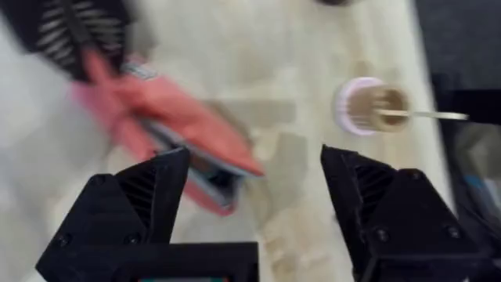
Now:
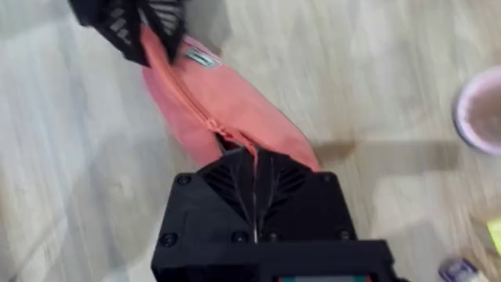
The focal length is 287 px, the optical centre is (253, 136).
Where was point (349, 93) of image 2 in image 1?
[269, 96]
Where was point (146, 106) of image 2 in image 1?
[77, 116]
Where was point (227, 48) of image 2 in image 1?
[161, 58]
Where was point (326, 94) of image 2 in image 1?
[251, 98]
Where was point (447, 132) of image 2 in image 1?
[333, 122]
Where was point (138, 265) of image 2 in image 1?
hidden
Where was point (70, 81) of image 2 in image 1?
out of view
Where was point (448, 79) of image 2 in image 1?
[333, 84]
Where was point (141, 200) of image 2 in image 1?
hidden
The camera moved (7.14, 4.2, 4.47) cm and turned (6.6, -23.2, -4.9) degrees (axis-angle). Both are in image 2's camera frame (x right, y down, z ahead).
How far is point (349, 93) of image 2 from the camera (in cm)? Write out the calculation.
Match in image 1: (269, 96)
Lens distortion: small
Corrected for the turn = (269, 96) rotated by (-6.6, 23.2, 4.9) degrees = (397, 134)
Disparity in x = 397 - 349 = 48 px
Pixels from centre = 397 - 253 = 144 px
Depth = (focal length * move right - pixels from centre * move ahead) / disparity = (287 * 7.14 - 144 * 4.47) / 48 = (2049.18 - 643.68) / 48 = 1405.5 / 48 = 29.3 cm
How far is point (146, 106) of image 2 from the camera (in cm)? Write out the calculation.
Match in image 1: (77, 116)
Lens distortion: small
Corrected for the turn = (77, 116) rotated by (-6.6, 23.2, 4.9) degrees = (212, 142)
Disparity in x = 212 - 146 = 66 px
Pixels from centre = 212 - 253 = -41 px
Depth = (focal length * move right - pixels from centre * move ahead) / disparity = (287 * 7.14 - (-41) * 4.47) / 66 = (2049.18 - (-183.27)) / 66 = 2232.45 / 66 = 33.8 cm
